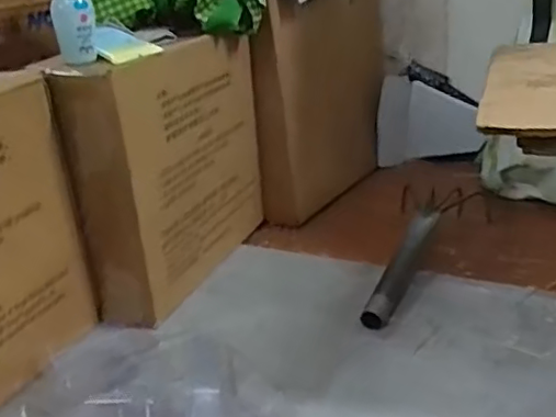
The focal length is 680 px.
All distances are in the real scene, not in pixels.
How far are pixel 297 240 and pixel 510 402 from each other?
404 millimetres

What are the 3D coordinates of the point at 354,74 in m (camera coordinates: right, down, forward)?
(0.118, -0.207, 1.037)

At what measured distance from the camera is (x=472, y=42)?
3.520 ft

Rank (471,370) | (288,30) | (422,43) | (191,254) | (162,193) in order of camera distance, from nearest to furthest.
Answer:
(471,370), (162,193), (191,254), (288,30), (422,43)

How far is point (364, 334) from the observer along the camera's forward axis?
67.7 centimetres

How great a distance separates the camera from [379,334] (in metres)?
0.678

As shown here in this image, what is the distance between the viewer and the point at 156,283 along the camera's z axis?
0.716m

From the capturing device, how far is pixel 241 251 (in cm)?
84.6

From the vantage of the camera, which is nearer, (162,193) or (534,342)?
(534,342)

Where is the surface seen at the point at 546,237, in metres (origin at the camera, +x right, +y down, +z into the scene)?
(0.346, 0.037, 0.873)

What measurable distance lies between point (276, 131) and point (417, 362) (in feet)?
1.252

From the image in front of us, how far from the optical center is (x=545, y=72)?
649mm

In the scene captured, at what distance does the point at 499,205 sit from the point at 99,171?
0.550 m

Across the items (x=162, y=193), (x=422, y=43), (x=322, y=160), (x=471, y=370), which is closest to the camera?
(x=471, y=370)

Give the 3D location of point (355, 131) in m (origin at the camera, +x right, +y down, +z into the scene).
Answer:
(0.122, -0.121, 1.057)

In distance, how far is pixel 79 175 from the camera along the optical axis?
68.5cm

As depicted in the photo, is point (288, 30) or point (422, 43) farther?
point (422, 43)

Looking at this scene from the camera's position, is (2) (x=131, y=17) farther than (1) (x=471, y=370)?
Yes

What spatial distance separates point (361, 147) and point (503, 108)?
0.532 metres

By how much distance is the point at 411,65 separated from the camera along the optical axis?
3.659 feet

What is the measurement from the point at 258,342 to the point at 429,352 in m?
0.163

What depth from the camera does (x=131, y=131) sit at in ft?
2.133

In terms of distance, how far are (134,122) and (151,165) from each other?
50mm
